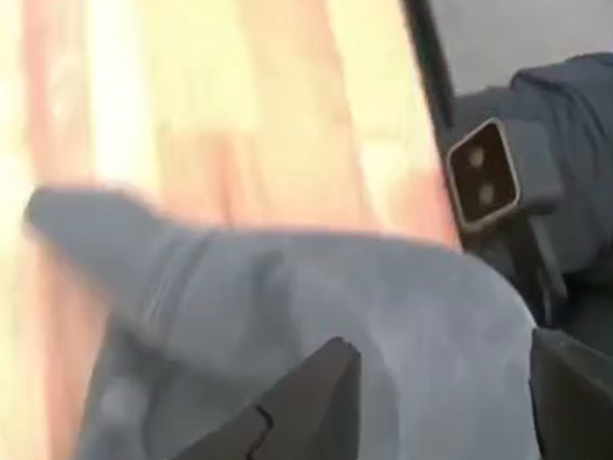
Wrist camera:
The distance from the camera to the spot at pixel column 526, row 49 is 59.1 inches.
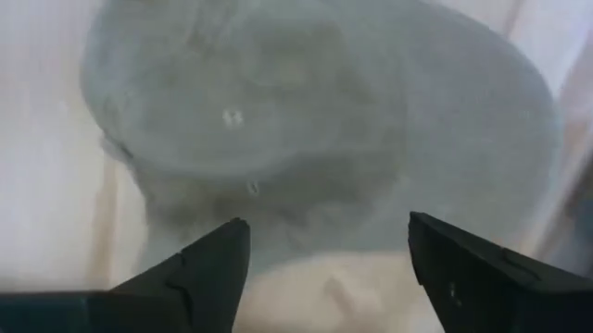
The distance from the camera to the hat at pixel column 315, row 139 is 6.8 inches.
